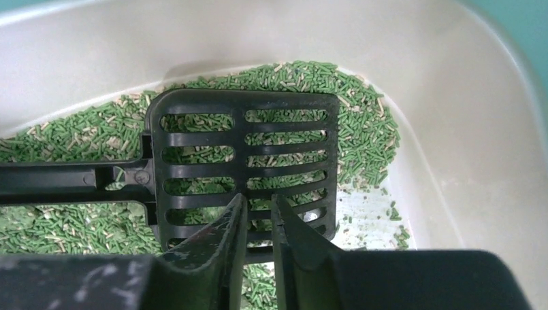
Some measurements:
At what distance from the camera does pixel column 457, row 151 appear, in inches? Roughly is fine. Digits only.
6
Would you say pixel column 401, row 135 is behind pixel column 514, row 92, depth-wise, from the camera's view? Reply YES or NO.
YES
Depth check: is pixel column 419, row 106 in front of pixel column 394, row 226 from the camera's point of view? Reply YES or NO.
YES
